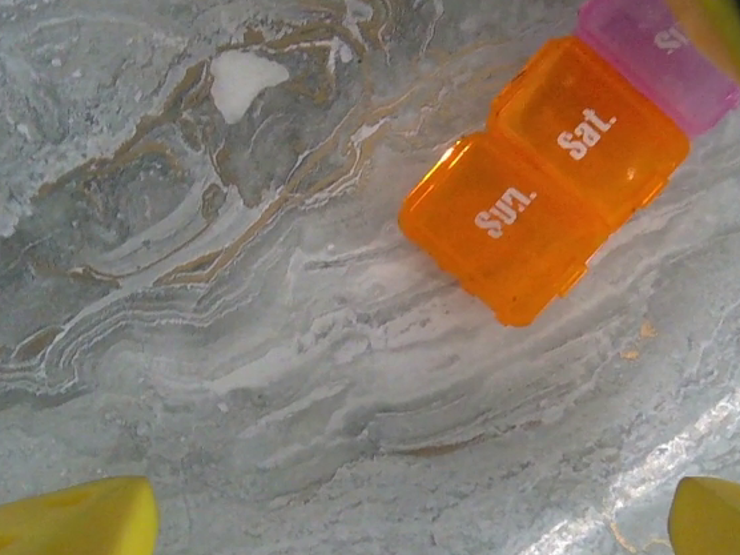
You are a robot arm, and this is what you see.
Operator: To move the orange lid seen at (518,237) farther from the middle of the picture, which way would it have to go, right or left?
Robot: right
Operator: Relative to the orange lid seen at (518,237), is steering to the left a move toward or away from it?
Robot: away from
